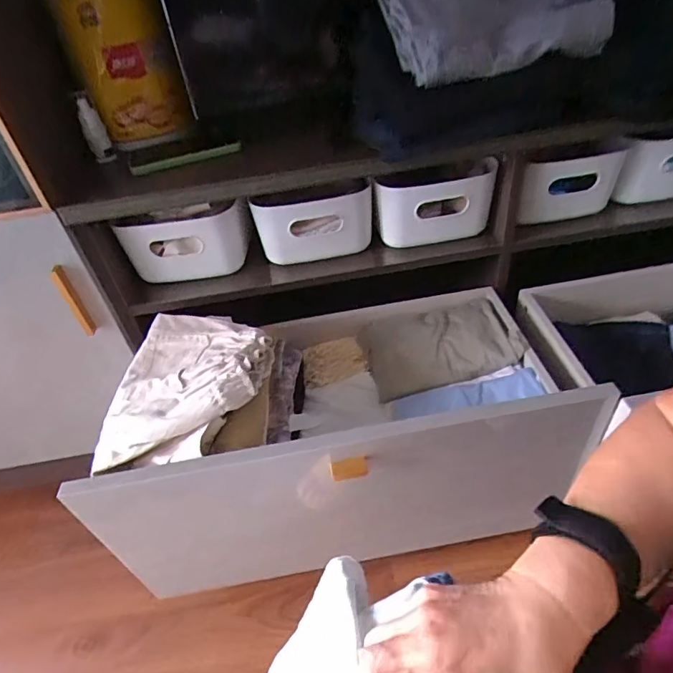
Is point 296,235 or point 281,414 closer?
point 281,414

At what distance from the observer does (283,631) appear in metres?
0.74

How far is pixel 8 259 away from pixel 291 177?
426 mm

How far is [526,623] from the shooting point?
10.06 inches

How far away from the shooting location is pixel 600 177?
0.71 m

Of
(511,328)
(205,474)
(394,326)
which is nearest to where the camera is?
(205,474)

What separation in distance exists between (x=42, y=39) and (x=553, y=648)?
0.85 m

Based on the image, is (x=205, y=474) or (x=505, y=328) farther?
(x=505, y=328)

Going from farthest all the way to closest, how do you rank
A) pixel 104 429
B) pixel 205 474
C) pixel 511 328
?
pixel 511 328
pixel 104 429
pixel 205 474

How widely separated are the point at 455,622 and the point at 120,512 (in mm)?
440

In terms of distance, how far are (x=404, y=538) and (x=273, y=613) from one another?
0.26 m

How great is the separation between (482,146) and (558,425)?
14.84 inches

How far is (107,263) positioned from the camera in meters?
0.72

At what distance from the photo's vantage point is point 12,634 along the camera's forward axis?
781 millimetres

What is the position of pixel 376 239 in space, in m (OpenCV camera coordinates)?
(0.068, -0.164, 0.800)

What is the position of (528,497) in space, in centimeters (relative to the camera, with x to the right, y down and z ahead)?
(26.8, 22.5, 66.1)

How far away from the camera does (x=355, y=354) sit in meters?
0.81

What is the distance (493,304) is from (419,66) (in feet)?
1.24

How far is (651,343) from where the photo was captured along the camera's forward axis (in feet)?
2.52

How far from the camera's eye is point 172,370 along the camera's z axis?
0.68 m

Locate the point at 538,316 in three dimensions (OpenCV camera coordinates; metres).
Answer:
(0.333, -0.033, 0.780)

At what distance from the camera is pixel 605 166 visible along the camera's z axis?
27.42 inches
